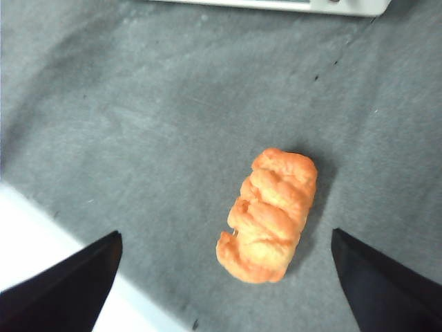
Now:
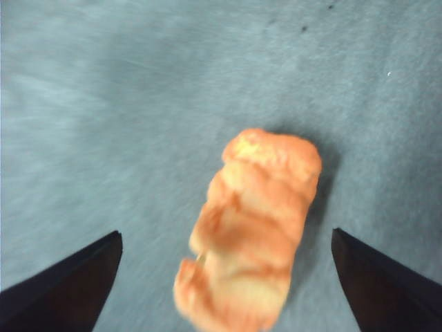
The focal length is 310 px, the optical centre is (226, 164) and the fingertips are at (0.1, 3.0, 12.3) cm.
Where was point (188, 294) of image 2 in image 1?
[224, 252]
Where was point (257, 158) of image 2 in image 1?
[273, 167]
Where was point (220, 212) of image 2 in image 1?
[248, 202]
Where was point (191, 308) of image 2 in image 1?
[226, 260]
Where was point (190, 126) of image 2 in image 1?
[233, 145]
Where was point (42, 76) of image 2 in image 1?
[133, 108]
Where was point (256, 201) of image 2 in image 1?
[270, 195]
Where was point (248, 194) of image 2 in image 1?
[265, 190]
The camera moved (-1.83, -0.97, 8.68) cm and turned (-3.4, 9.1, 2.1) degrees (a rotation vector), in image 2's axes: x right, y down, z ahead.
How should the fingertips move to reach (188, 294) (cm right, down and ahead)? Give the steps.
Match in image 1: (224, 252)
Lens distortion: small
Corrected for the turn = (224, 252) rotated by (3.4, -9.1, -2.1) degrees = (178, 234)
Shift in y = 234 - 294 = -60 px
Pixels from centre = 234 - 164 = 70 px
Depth = (focal length × move down - pixels from centre × move ahead) / shift = (310 × (-0.97) - 70 × 8.68) / (-60) = (-300.7 - 607.6) / (-60) = -908.3 / (-60) = 15.1 cm
Right of the camera = (x - centre x) × depth / focal length = (188 - 226) × 15.1 / 310 = -1.9 cm
Down from the camera = (y - centre y) × depth / focal length = (294 - 164) × 15.1 / 310 = 6.3 cm
From the fingertips = (right, down, depth) - fingertips = (-1.9, 6.3, 15.1) - (0.1, 3.0, 12.3) = (-2.0, 3.3, 2.8) cm
If I closed now, would that point be between the fingertips? no
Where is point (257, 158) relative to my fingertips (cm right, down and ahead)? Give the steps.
Match in image 1: (273, 167)
Lens distortion: small
Corrected for the turn = (273, 167) rotated by (3.4, -9.1, -2.1) degrees = (223, 148)
Shift in x = 223 - 257 = -34 px
Pixels from centre = 223 - 226 = -3 px
Depth = (focal length × move right - pixels from centre × move ahead) / shift = (310 × (-1.83) - (-3) × 8.68) / (-34) = (-567.3 - (-26.04)) / (-34) = -541.26 / (-34) = 15.9 cm
Right of the camera = (x - centre x) × depth / focal length = (257 - 226) × 15.9 / 310 = 1.6 cm
Down from the camera = (y - centre y) × depth / focal length = (158 - 164) × 15.9 / 310 = -0.3 cm
From the fingertips = (right, down, depth) - fingertips = (1.6, -0.3, 15.9) - (0.1, 3.0, 12.3) = (1.5, -3.3, 3.6) cm
If I closed now, would that point be between the fingertips? no
